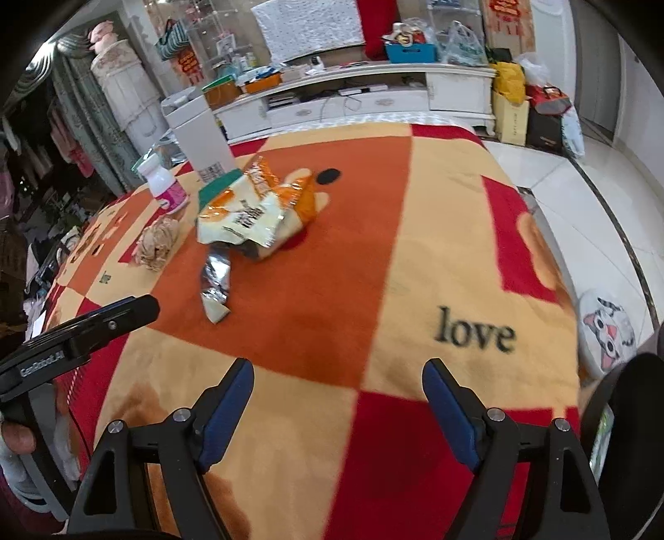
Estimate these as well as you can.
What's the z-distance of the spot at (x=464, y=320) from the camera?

14.8cm

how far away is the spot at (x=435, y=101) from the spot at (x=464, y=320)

163.7cm

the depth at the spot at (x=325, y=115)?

139.9cm

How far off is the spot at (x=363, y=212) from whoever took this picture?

22.3cm

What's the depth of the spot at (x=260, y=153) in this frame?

37.9cm

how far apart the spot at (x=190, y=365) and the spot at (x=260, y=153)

36.2cm

